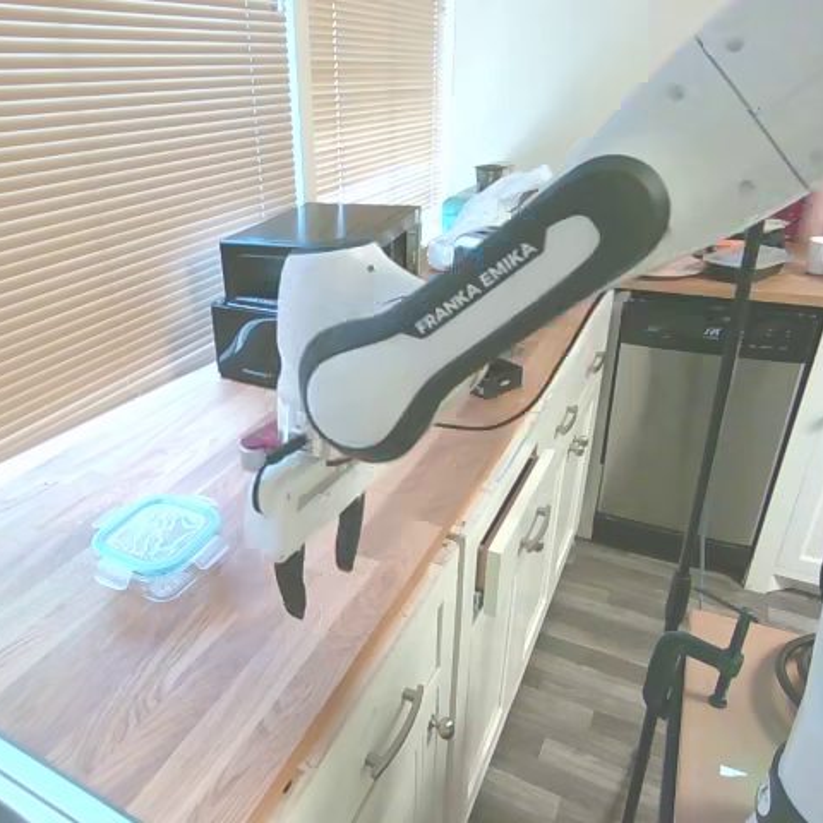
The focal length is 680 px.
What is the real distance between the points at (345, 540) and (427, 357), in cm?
34.1
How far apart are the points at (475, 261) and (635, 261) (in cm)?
8.4
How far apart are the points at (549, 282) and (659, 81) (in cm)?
12.3
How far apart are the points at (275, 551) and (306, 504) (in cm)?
4.9
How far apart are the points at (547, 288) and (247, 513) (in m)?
0.310
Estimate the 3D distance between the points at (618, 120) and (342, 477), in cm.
36.9
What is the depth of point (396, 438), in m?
0.441
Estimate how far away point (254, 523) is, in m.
0.568
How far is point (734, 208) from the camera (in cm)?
36.3
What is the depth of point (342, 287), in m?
0.526
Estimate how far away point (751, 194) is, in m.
0.358
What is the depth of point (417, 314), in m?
0.411
